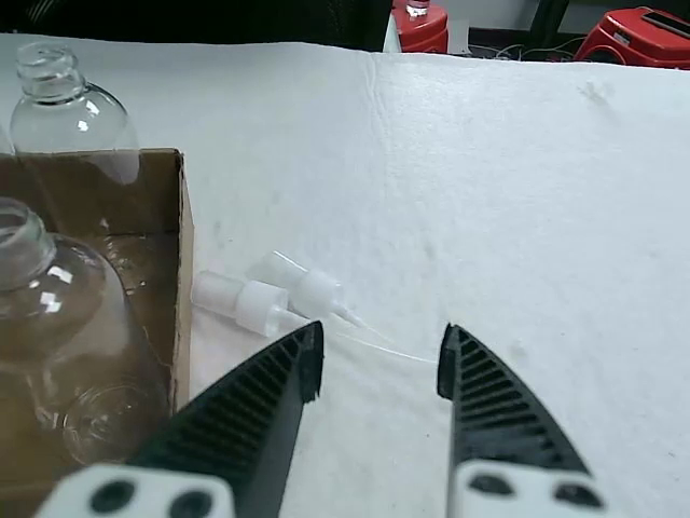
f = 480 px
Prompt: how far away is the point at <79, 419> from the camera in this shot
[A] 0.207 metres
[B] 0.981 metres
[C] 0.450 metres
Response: A

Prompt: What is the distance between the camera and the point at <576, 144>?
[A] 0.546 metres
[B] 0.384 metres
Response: B

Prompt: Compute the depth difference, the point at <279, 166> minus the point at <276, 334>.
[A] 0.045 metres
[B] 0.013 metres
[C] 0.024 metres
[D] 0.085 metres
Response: D

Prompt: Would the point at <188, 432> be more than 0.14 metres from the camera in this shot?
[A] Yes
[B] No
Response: B

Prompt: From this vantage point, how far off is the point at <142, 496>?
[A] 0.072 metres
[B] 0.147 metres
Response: A

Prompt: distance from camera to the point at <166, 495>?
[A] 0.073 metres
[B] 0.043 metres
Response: A

